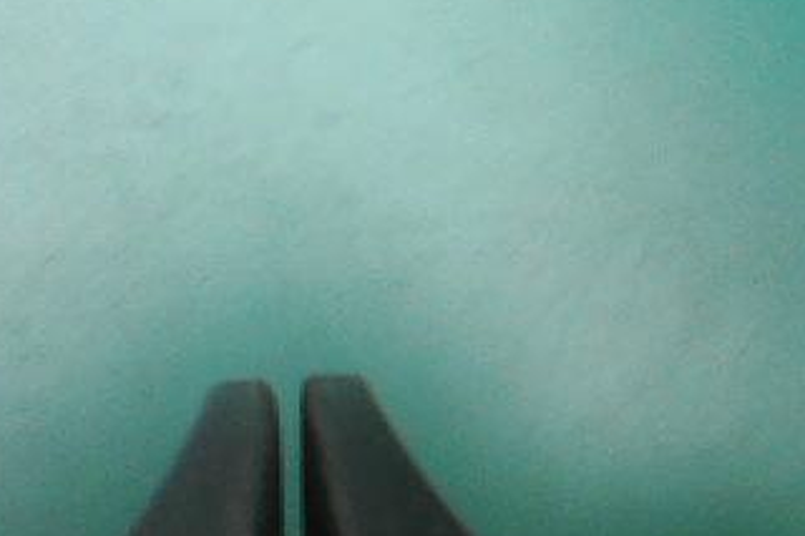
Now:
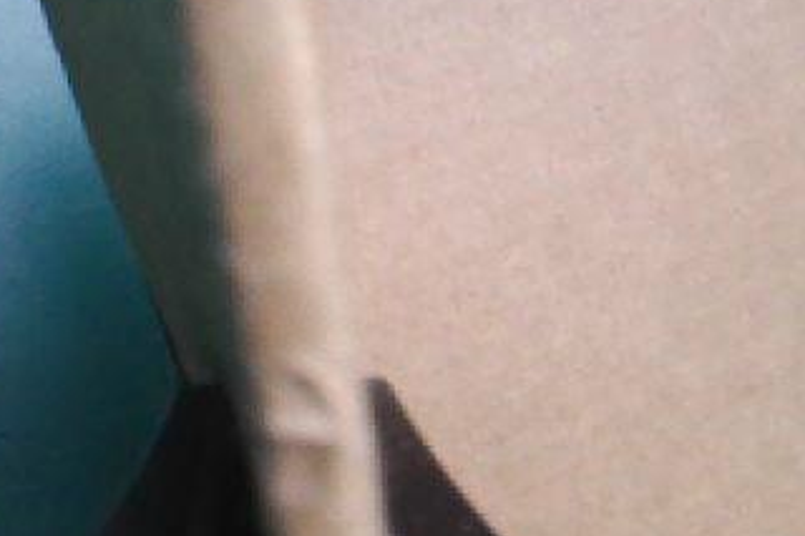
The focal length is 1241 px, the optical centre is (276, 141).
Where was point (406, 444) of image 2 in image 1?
on the gripper
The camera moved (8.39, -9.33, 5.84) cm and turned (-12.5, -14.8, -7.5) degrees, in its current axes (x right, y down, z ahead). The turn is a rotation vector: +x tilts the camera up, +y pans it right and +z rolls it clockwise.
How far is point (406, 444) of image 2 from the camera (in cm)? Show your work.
Same point in image 1: it moves with the camera, so can't triangulate
Estimated depth ≈ 10.0 cm
